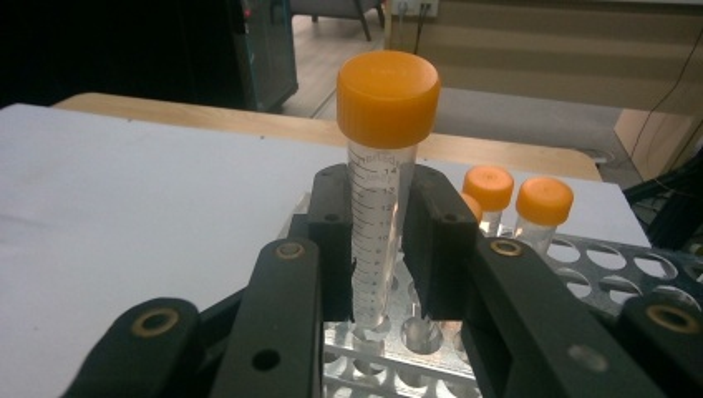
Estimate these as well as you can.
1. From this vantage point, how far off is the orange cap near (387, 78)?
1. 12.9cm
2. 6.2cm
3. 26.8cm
2. 6.2cm
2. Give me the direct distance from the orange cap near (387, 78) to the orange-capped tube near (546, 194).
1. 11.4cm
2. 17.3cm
1. 11.4cm
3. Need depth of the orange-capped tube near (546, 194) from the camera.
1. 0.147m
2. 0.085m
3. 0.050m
1. 0.147m
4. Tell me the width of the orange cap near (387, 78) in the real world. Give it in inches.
0.7in
